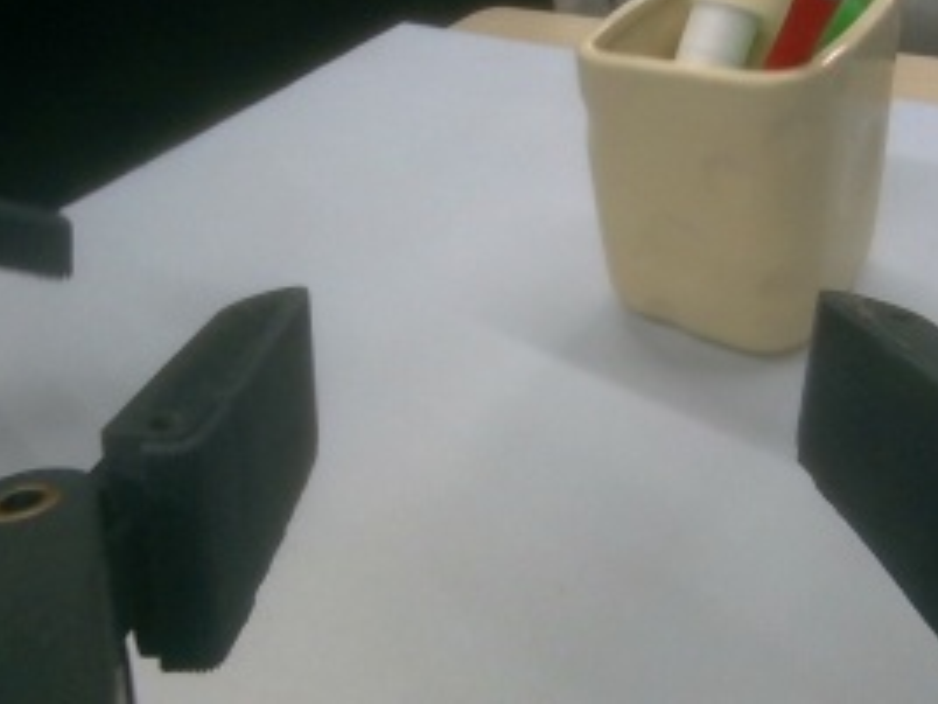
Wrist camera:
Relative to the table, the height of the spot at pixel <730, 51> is 94mm.
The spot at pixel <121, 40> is 52mm above the table.
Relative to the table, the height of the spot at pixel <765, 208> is 71mm.
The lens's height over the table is 209mm.
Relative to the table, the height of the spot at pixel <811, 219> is 61mm.
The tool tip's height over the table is 133mm.
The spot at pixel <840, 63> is 110mm above the table.
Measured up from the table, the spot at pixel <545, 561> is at 0mm.
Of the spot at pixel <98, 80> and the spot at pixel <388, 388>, the spot at pixel <98, 80> is higher.
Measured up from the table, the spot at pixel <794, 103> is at 104mm.
